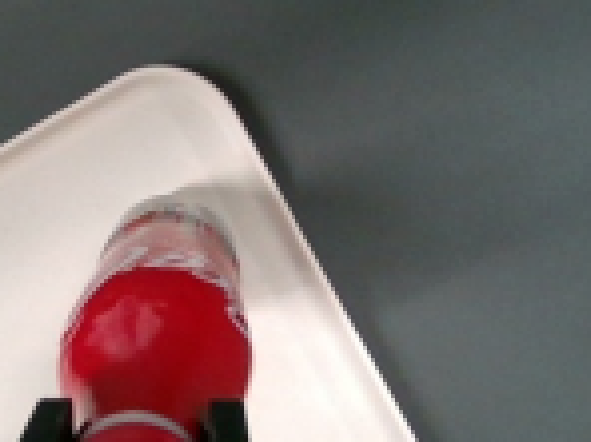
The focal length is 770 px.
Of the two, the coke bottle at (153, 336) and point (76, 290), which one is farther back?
Point (76, 290)
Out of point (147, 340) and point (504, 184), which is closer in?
Point (147, 340)
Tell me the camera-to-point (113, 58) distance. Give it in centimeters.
29.9 cm
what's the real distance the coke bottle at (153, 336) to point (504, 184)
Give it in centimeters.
18.8 cm
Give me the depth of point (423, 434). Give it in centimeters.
32.0 cm
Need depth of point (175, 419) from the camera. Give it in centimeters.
14.9 cm
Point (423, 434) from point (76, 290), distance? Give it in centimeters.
15.1 cm
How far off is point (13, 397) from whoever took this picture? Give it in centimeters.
31.3 cm
